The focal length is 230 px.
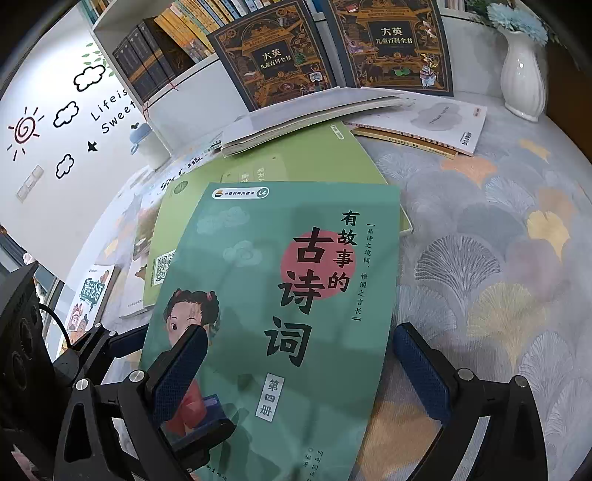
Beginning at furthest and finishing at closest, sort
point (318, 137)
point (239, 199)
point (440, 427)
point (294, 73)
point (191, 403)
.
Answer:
point (294, 73) → point (318, 137) → point (239, 199) → point (191, 403) → point (440, 427)

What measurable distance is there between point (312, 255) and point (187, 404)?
0.130 m

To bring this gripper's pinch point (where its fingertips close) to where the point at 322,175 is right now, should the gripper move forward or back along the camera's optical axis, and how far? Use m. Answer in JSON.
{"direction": "forward", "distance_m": 0.045}

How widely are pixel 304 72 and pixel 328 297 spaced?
0.429 metres

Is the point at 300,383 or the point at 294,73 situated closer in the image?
the point at 300,383

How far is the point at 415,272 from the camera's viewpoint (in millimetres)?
119

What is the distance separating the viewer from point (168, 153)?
20.09 inches

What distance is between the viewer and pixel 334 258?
0.440 feet

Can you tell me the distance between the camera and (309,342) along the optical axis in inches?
4.54

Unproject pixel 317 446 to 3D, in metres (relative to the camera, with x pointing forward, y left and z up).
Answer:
(0.085, -0.009, -0.091)

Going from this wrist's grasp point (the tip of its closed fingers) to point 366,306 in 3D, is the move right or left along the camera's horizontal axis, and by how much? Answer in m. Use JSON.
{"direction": "right", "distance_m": 0.035}

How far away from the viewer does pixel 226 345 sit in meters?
0.128

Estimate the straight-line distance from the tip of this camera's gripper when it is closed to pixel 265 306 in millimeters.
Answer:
23

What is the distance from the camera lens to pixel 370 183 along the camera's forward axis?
0.158m

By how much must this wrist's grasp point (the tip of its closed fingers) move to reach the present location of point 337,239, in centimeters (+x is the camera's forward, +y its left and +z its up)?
(1.0, -2.3, 5.0)

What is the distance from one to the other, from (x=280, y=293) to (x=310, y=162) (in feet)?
0.400

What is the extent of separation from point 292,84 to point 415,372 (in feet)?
1.586

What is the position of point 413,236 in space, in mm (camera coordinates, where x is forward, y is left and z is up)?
(132, -73, 16)

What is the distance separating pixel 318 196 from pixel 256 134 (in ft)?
0.368

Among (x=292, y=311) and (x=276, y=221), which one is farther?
(x=276, y=221)

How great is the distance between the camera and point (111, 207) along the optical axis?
54.2 centimetres

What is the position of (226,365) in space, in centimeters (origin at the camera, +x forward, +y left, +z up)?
(12.2, 4.4, -6.2)

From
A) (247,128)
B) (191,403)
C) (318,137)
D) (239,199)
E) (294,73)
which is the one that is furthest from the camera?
(294,73)

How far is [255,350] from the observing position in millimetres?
121

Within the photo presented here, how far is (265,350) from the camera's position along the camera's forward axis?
0.395 ft

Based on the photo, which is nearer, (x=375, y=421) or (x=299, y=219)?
(x=375, y=421)

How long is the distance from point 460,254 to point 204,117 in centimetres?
60.6
